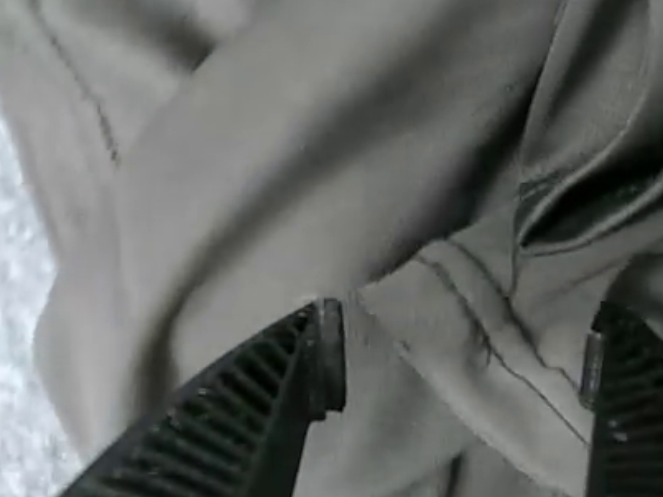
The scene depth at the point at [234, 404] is ten centimetres.
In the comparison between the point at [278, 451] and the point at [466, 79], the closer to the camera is the point at [278, 451].
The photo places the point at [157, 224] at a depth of fourteen centimetres.
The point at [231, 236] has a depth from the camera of thirteen centimetres.
